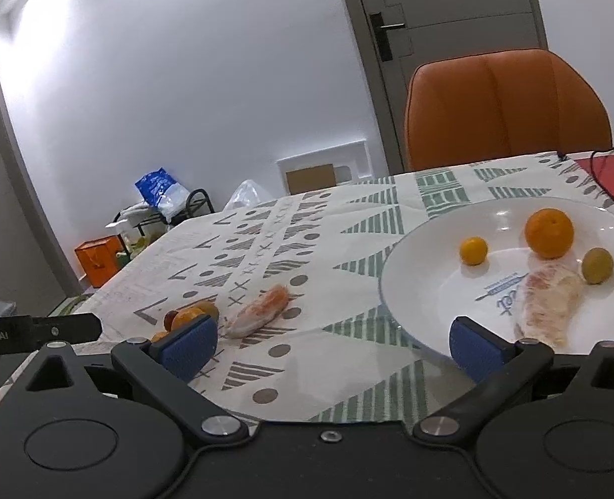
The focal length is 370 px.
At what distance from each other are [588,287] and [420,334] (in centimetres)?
13.7

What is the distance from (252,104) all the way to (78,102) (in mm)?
1249

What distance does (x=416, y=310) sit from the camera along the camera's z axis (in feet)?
0.810

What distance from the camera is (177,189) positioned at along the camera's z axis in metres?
1.988

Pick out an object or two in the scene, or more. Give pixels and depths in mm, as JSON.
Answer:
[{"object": "plate", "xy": [420, 293], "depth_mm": 266}]

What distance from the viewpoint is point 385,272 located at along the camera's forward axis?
0.267m

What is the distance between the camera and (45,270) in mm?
2359

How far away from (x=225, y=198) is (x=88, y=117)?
109.6cm

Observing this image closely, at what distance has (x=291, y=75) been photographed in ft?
5.342

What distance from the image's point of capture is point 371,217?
43.8 centimetres

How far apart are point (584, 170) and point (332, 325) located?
0.356 metres

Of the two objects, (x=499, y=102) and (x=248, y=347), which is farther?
(x=499, y=102)

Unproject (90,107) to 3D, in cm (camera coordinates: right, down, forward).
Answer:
(-138.4, -86.9, 193.8)

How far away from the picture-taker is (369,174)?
1750 mm

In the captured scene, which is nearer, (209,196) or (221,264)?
(221,264)

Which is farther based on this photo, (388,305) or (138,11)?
(138,11)

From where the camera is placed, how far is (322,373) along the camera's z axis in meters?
0.248

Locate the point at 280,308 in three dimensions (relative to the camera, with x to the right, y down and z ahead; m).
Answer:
(-0.024, 0.053, 0.329)
